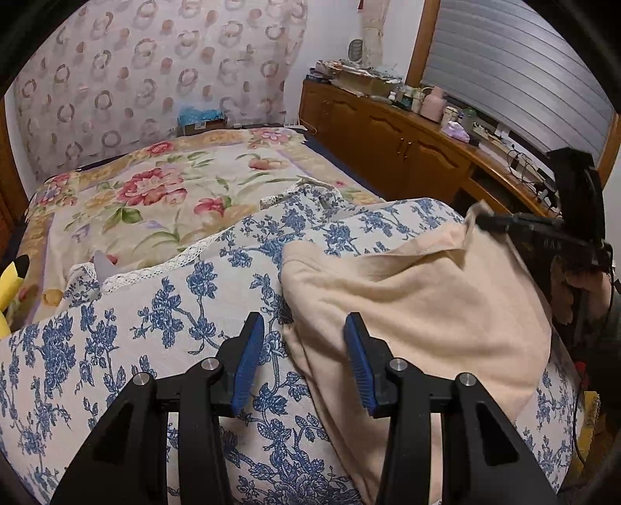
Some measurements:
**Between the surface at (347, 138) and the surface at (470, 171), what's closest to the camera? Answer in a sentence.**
Measured from the camera, the closer of the surface at (347, 138) and the surface at (470, 171) is the surface at (470, 171).

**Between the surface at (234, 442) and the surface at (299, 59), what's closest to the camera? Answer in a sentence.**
Measured from the camera, the closer of the surface at (234, 442) and the surface at (299, 59) is the surface at (234, 442).

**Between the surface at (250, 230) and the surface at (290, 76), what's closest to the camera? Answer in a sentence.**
Measured from the camera, the closer of the surface at (250, 230) and the surface at (290, 76) is the surface at (250, 230).

